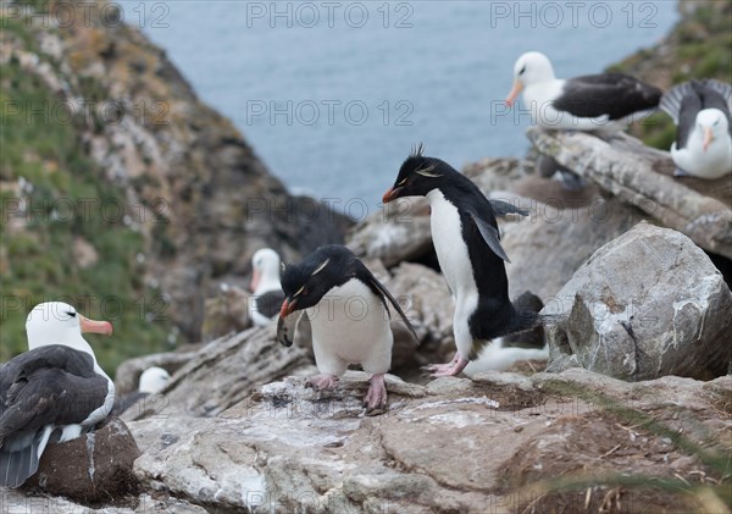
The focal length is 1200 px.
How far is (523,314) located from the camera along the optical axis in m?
10.1

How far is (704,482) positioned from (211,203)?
23858mm

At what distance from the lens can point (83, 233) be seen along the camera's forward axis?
83.1 ft

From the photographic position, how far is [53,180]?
25469 millimetres

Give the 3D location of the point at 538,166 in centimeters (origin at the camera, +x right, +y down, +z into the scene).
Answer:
(236, -123, 1634)

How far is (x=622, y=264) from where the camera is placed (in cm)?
912

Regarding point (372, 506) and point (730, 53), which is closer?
point (372, 506)

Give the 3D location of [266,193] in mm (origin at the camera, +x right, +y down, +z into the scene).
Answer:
(-2499, -1594, 30094)

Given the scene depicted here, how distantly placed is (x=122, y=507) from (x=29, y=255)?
53.3 feet

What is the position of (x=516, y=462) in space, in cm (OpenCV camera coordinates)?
(83, 113, 660)

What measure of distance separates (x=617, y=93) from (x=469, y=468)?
773cm

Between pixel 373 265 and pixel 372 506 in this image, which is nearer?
pixel 372 506

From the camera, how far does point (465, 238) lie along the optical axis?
9914mm

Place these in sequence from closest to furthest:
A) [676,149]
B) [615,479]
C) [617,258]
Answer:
[615,479] < [617,258] < [676,149]

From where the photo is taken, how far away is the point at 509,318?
1009cm

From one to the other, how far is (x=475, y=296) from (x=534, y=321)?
1.78 feet

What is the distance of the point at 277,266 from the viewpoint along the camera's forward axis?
1906cm

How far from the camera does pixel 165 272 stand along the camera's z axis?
86.9 ft

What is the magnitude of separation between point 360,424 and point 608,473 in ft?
7.36

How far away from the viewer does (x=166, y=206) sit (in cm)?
2789

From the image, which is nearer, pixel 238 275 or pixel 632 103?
pixel 632 103

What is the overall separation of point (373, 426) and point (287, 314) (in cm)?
119

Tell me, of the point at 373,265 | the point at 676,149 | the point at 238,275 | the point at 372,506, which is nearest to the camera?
the point at 372,506
